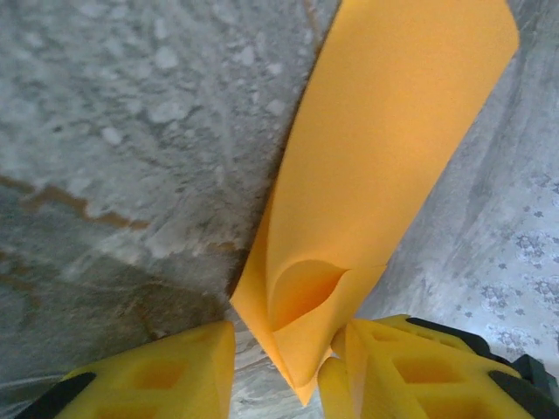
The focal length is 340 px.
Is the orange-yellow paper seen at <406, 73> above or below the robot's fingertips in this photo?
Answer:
Above.
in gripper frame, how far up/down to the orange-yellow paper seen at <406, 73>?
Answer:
0.065 metres up.
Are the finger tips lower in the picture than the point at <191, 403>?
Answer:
No.
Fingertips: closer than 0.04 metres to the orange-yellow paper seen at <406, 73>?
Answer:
No.
